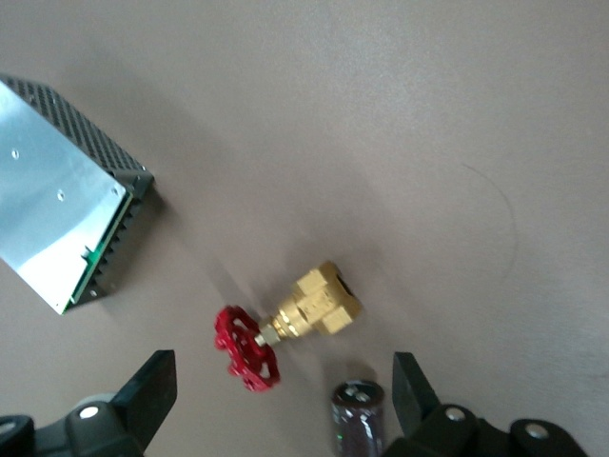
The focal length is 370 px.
The capacitor at (357, 419) is how far from the brass valve at (290, 328)? Report lengths in mm.
Answer: 59
Point (135, 76) is how far from point (106, 267)? Report lengths in mm.
Answer: 125
Point (173, 109) is how far from point (182, 436)? Report lengths in mm.
Answer: 227
Point (593, 200) is how far from point (199, 332)? Report lengths in mm.
Answer: 238
